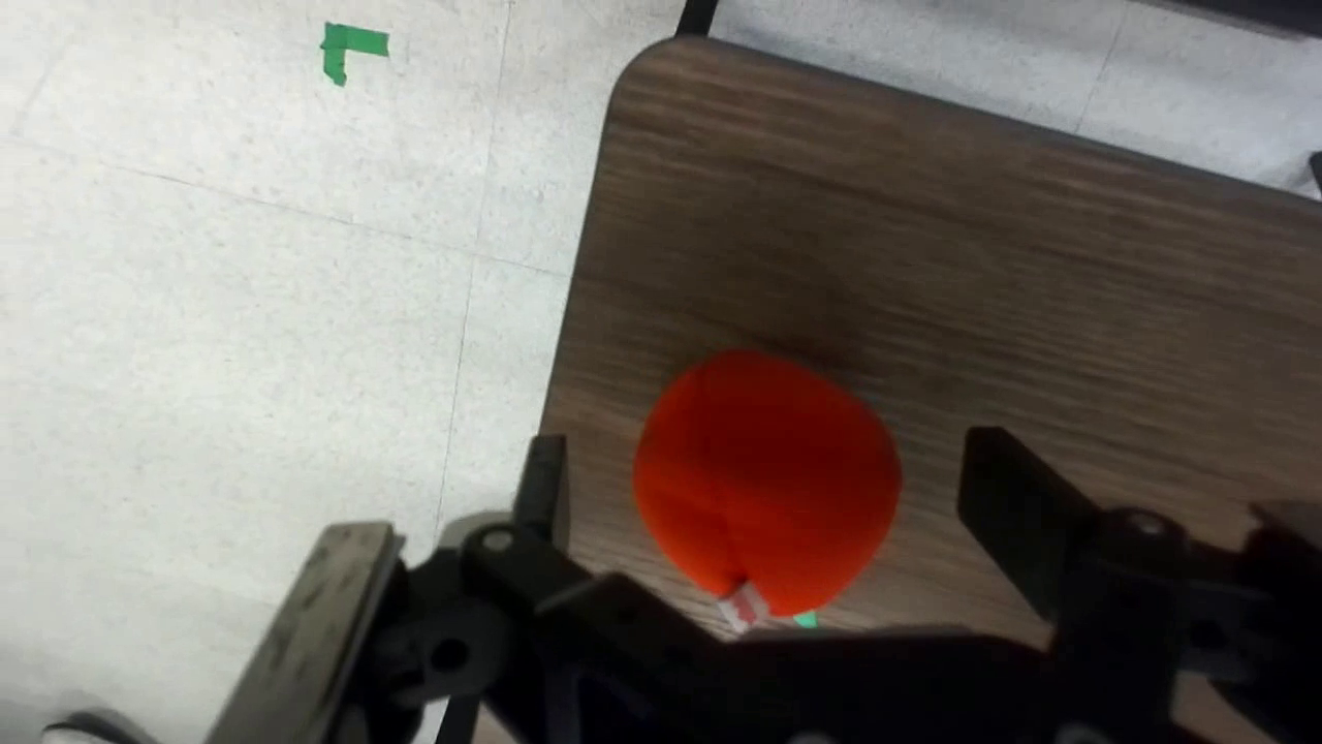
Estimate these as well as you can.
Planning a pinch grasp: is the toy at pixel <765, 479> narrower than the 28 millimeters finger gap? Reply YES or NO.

NO

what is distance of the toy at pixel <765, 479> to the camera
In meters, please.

0.138 meters

